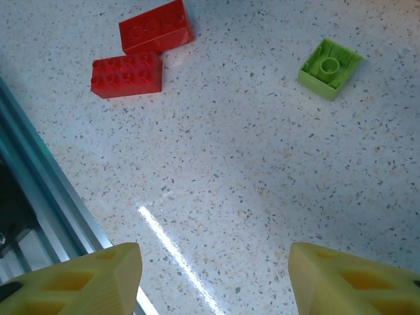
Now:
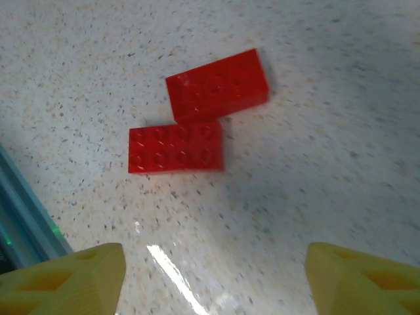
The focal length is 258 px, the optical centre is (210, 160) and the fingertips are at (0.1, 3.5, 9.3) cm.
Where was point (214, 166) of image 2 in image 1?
[150, 81]
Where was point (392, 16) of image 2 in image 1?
out of view
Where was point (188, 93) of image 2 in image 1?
[134, 32]
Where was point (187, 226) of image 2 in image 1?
[133, 132]
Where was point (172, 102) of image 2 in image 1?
[122, 38]
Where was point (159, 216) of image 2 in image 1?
[113, 126]
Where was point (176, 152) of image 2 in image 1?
[124, 73]
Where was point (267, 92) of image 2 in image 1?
[188, 29]
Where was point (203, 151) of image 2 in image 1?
[142, 71]
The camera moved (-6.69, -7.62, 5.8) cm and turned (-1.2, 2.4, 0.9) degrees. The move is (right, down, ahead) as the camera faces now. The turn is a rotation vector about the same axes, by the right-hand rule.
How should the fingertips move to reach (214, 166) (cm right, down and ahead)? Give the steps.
Match in image 1: (150, 81)
Lens distortion: small
With the camera's turn undone = (150, 81) rotated by (1.2, -2.4, -0.9) degrees = (137, 75)
Parallax in y = 75 − 166 = -91 px
Pixels from centre = 75 − 160 = -85 px
Depth = (focal length × move down − pixels from centre × move ahead) / parallax = (258 × (-7.62) − (-85) × 5.8) / (-91) = (-1965.96 − (-493)) / (-91) = -1472.96 / (-91) = 16.2 cm
Right of the camera = (x − centre x) × depth / focal length = (214 − 210) × 16.2 / 258 = 0.3 cm
Down from the camera = (y − centre y) × depth / focal length = (166 − 160) × 16.2 / 258 = 0.4 cm
From the fingertips = (right, down, depth) − fingertips = (0.3, 0.4, 16.2) − (0.1, 3.5, 9.3) = (0.2, -3.1, 6.9) cm
Between the fingers? no
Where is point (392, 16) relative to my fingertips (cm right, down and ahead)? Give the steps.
Match in image 1: out of view, so can't triangulate
Depth by eye ≈ 17.3 cm
Right of the camera ≈ 12.3 cm
Down from the camera ≈ -9.8 cm
From the fingertips = (right, down, depth) − fingertips = (12.3, -9.8, 17.3) − (0.1, 3.5, 9.3) = (12.2, -13.3, 8.0) cm
Between the fingers? no
